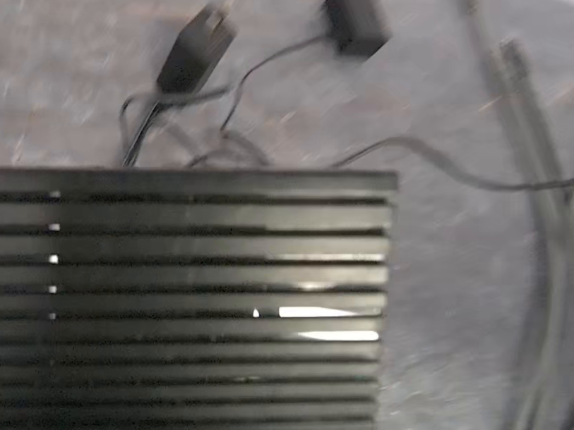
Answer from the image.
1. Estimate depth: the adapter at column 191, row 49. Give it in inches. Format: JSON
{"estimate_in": 11.4}
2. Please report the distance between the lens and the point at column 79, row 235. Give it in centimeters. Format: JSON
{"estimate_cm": 6.0}
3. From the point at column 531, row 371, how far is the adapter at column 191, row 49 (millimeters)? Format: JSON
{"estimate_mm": 339}
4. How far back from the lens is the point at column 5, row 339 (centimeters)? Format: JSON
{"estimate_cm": 5.7}
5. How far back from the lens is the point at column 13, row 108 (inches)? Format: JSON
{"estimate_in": 10.3}
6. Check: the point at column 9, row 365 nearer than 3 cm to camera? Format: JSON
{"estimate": false}
